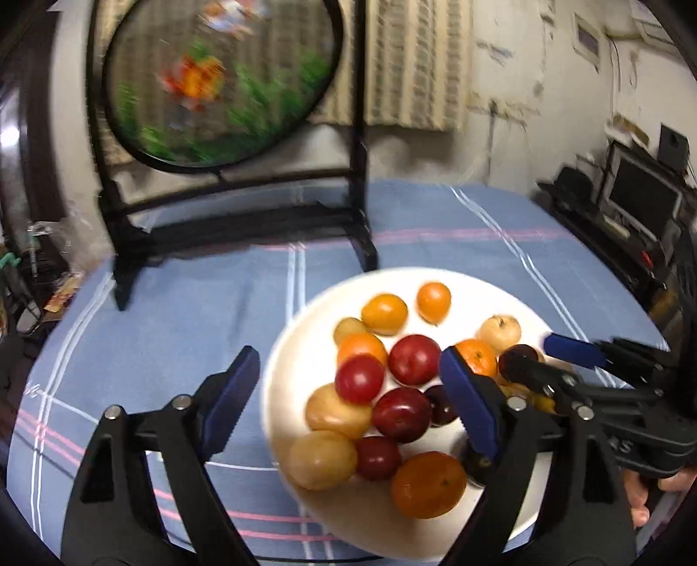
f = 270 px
Q1. Please estimate how far the round fish-painting screen @ <218, 79> lies from the red tomato @ <360, 378>.
A1. 31.9 cm

Q2. Along the viewing direction, how far away is the white plate @ <301, 344>?
A2. 20.6 cm

Q3. Does the camera see the red tomato @ <360, 378> from a shorter distance than the round fish-painting screen @ <218, 79>? Answer yes or no.
A3. yes

Q4. The dark plum @ <519, 357> is how far from the camera?
A4. 13.9 cm

